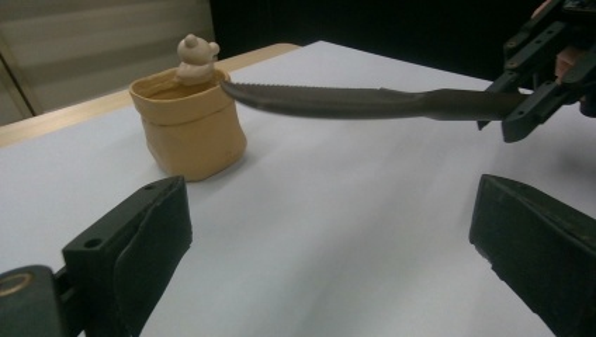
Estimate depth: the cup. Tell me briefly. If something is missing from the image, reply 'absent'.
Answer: Looks like 9.0 inches.
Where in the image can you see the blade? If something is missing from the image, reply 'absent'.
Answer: (352, 103)
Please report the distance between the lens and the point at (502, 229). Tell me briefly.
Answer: Roughly 3.1 inches from the viewpoint.
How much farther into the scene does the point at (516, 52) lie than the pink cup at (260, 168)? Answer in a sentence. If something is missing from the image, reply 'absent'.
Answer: absent
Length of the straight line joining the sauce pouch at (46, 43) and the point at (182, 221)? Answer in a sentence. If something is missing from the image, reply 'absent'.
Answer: absent
